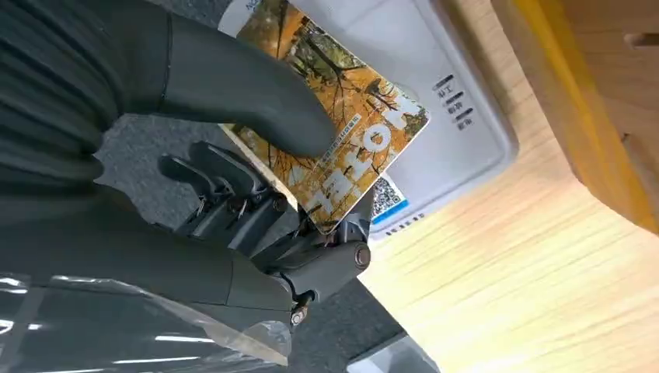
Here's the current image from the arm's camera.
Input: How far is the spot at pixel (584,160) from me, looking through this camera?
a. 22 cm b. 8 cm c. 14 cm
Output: c
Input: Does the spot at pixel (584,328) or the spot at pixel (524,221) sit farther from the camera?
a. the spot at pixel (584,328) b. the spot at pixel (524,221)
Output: a
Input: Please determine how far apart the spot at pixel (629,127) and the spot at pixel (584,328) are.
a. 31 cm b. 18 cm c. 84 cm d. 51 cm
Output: b
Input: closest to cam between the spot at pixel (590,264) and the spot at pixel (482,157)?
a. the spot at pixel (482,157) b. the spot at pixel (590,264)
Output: a
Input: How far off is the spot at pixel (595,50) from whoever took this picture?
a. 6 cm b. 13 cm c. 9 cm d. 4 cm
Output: c
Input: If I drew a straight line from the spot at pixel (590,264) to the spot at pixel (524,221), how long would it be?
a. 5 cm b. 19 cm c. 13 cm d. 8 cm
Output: a
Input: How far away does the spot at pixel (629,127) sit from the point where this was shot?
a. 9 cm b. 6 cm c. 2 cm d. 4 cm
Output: a
